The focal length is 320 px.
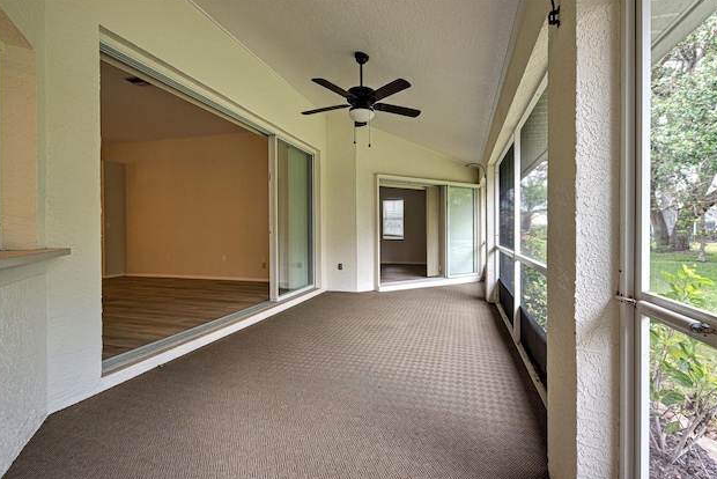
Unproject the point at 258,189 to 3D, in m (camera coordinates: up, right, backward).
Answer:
(0.97, -1.93, -6.21)

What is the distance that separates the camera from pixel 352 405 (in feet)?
6.10

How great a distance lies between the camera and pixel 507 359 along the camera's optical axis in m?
2.53

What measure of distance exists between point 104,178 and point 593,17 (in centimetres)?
793

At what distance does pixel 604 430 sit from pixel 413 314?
2.92m

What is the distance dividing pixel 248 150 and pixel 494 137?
4534mm

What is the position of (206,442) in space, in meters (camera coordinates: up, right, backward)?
(-0.97, -0.72, -1.53)

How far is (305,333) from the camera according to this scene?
10.5ft

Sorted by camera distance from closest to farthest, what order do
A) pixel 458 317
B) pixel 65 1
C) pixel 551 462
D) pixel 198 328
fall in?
pixel 551 462, pixel 65 1, pixel 198 328, pixel 458 317

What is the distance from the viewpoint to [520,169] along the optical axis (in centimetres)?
305

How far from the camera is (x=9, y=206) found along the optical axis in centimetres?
164

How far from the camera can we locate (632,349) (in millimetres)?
1017

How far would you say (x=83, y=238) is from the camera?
1957mm

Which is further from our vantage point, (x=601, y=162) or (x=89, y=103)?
(x=89, y=103)

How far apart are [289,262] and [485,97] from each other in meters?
3.18

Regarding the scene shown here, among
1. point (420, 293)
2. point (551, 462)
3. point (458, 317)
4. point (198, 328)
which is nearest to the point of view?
point (551, 462)

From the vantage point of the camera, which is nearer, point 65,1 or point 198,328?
point 65,1

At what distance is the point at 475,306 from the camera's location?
4.39 meters

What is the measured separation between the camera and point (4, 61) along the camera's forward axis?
1.61 metres

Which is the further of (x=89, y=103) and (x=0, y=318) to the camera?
(x=89, y=103)

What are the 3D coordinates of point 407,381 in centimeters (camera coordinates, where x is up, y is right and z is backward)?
(-96, 33, -217)

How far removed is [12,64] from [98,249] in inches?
40.7

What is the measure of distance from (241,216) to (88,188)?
14.4ft
